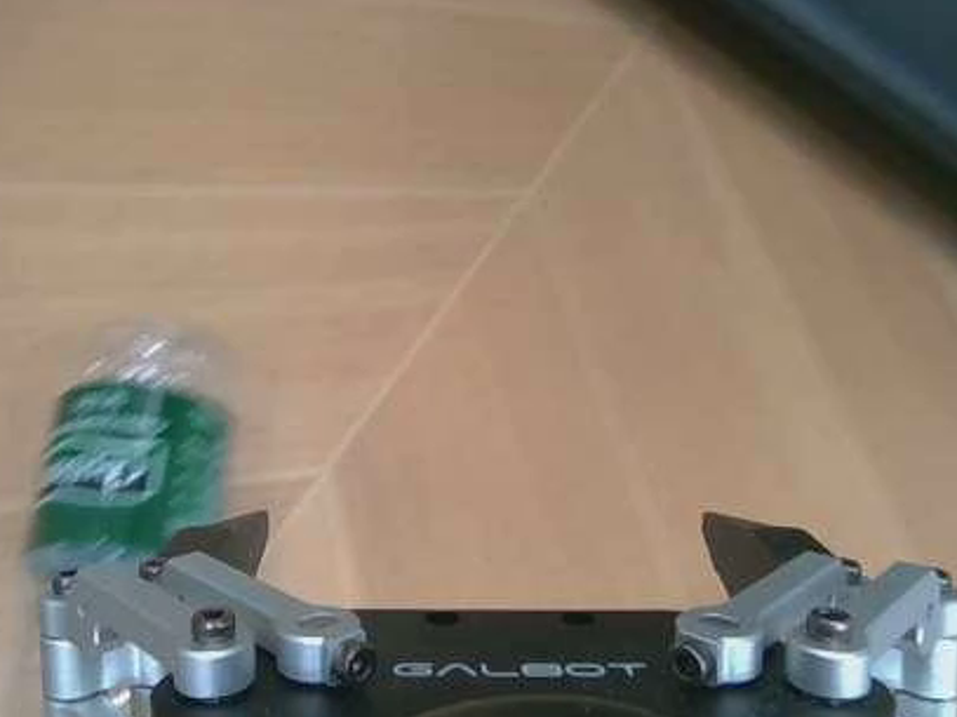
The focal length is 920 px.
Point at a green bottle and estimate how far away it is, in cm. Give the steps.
Pixel: (137, 447)
Edges: (48, 443), (224, 474)
Apparent size = sqrt((224 - 48)^2 + (474 - 443)^2) = 179 px
Real size ≈ 5.5 cm
Distance = focal length * real size / apparent size = 920 * 5.5 / 179 = 28.3 cm
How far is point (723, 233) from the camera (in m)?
0.534
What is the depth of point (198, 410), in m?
0.303
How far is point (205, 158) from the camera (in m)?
0.428
